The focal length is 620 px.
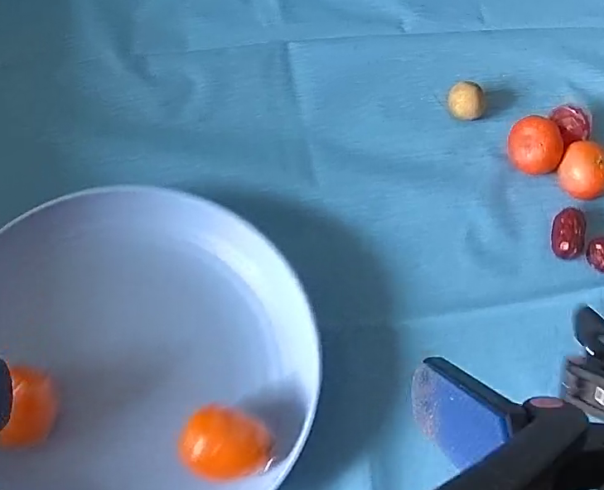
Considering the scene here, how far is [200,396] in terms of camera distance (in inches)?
11.34

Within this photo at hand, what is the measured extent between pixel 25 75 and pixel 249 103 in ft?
0.537

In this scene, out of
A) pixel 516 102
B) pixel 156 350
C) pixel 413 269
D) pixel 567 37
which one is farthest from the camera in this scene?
pixel 567 37

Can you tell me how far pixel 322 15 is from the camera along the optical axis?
17.20 inches

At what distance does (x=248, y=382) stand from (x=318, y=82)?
0.692 feet

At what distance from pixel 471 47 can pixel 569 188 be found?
0.136 meters

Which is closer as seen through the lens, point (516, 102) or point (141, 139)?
point (141, 139)

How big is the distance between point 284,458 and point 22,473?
0.123m

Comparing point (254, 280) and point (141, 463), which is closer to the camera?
point (141, 463)

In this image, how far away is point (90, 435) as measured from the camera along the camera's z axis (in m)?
0.274

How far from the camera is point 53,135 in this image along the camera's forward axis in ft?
1.211

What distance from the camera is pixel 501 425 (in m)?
0.103

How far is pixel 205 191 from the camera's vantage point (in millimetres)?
357

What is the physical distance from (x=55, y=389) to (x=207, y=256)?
105 millimetres

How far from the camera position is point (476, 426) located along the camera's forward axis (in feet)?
0.366

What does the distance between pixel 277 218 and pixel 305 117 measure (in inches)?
3.07

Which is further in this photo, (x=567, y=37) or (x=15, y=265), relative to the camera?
(x=567, y=37)

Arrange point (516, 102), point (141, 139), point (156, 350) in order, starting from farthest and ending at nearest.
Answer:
point (516, 102)
point (141, 139)
point (156, 350)

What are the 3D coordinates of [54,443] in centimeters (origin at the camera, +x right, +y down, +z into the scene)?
(-11.6, 9.7, 26.9)

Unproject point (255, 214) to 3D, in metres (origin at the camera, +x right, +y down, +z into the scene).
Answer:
(-0.026, -0.017, 0.352)

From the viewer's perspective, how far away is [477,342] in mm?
318

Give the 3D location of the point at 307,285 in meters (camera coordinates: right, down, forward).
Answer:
(0.003, 0.021, 0.331)

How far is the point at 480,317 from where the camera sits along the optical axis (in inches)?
12.81
